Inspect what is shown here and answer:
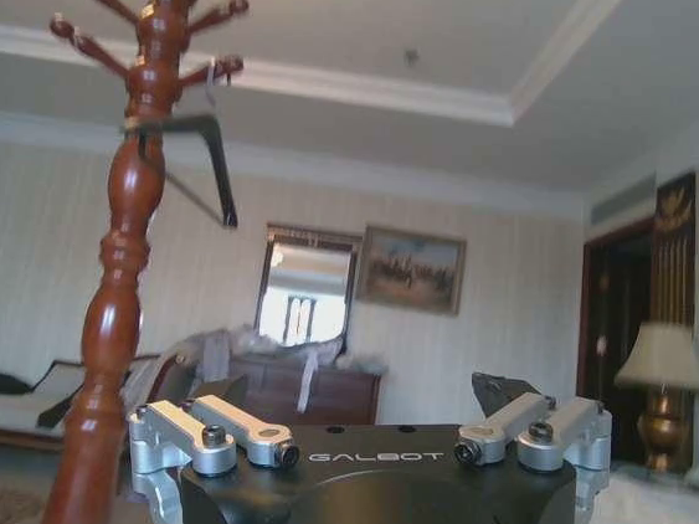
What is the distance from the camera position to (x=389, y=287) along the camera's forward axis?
382.1cm

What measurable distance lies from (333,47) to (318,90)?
12.72 inches

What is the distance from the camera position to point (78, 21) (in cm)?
278.6

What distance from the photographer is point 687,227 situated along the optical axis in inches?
110.84

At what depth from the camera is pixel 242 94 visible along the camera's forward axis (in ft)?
10.171

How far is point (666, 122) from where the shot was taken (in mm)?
2882

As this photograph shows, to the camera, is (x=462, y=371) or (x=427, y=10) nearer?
(x=427, y=10)

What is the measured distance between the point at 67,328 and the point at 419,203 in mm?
2878

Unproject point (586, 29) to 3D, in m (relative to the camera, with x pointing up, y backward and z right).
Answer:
(1.044, -2.226, 1.062)

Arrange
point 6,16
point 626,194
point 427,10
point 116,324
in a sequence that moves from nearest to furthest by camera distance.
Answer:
1. point 116,324
2. point 427,10
3. point 6,16
4. point 626,194

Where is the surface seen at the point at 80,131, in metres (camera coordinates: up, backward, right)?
(1.060, -3.883, -2.177)

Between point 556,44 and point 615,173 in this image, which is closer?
point 556,44

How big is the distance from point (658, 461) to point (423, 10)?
2.492 metres

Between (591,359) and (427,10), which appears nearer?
(427,10)

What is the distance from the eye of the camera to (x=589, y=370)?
3.688m

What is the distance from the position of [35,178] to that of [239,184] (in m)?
1.618

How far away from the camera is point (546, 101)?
2791 mm

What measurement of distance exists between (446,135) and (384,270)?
3.656 ft

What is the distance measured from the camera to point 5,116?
3870mm

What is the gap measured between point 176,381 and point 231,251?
114.0 cm

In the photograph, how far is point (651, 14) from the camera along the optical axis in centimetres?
207.6

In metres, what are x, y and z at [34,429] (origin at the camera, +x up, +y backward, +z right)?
(-0.967, -2.740, -1.826)

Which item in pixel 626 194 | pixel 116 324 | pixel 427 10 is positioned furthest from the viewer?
pixel 626 194
